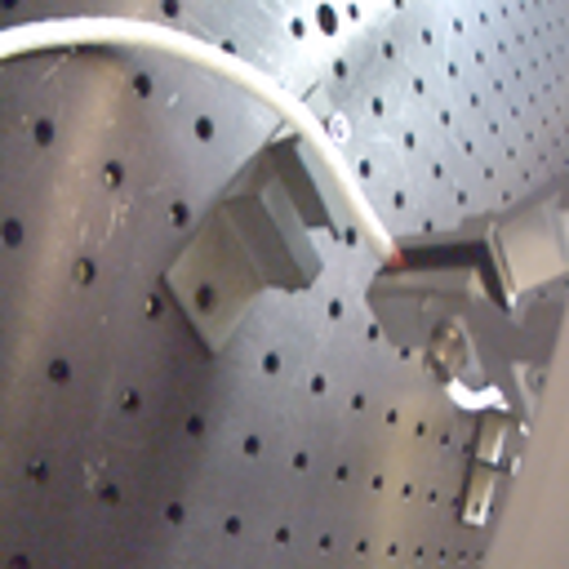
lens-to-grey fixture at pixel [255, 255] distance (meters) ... 0.162
